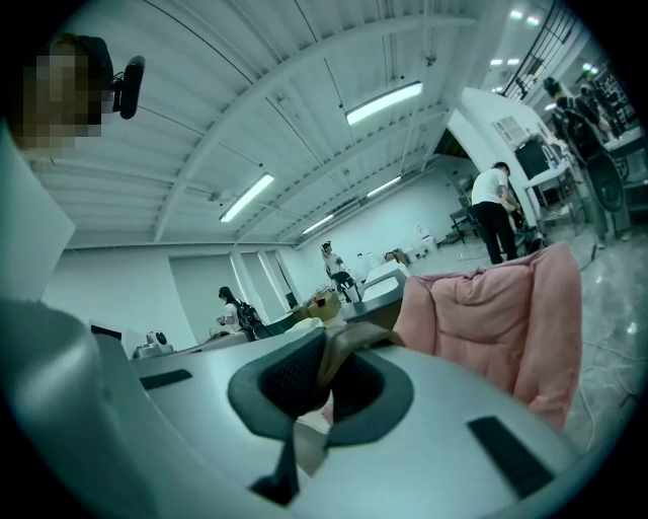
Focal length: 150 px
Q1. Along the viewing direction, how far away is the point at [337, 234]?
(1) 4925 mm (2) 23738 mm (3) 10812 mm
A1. (1) 4925 mm

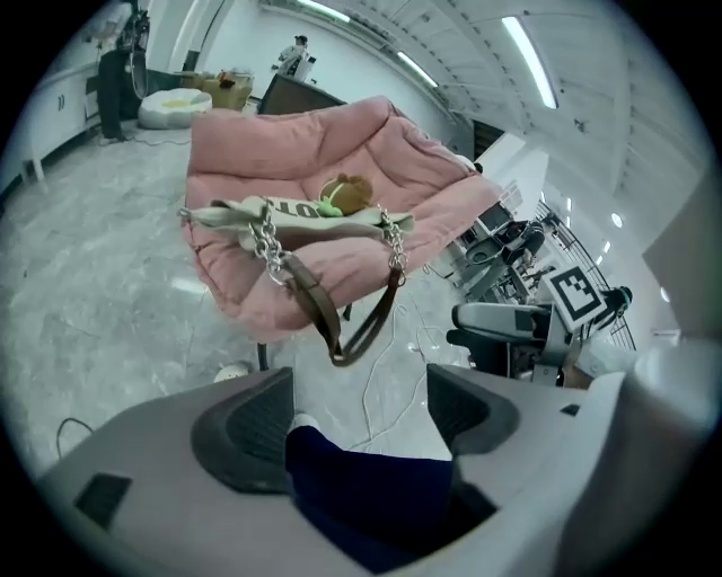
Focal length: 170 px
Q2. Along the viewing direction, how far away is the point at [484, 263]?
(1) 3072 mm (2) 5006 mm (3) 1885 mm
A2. (3) 1885 mm

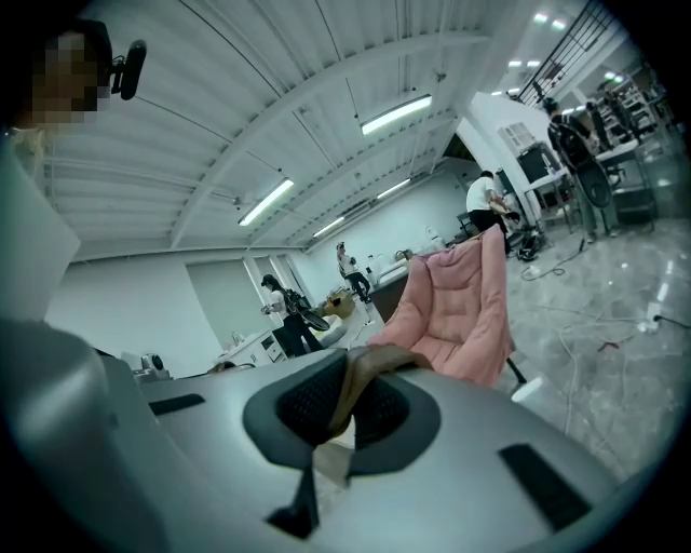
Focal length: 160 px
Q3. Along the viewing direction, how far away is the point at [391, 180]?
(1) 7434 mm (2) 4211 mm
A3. (2) 4211 mm

